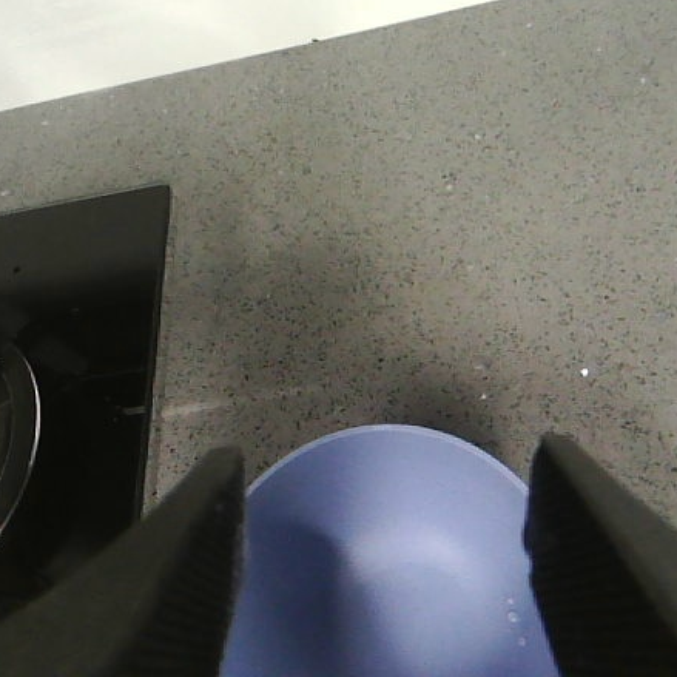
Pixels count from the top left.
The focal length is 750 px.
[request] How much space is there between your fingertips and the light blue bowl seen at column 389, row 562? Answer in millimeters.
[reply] 244 mm
